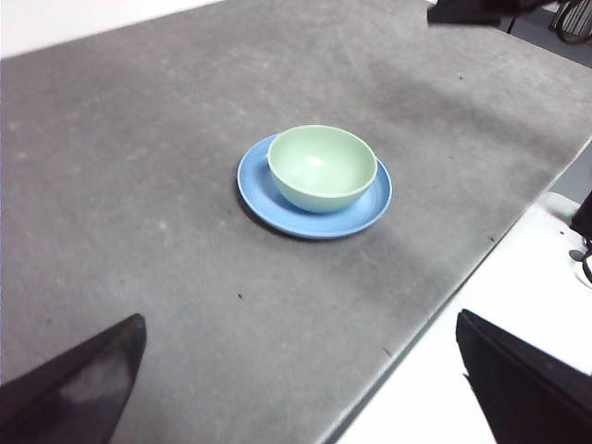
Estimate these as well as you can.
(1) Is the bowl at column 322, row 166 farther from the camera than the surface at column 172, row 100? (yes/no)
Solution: no
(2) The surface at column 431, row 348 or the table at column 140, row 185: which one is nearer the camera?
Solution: the surface at column 431, row 348
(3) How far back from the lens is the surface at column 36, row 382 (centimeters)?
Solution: 8.5 cm
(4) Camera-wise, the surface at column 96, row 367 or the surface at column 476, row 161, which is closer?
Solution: the surface at column 96, row 367
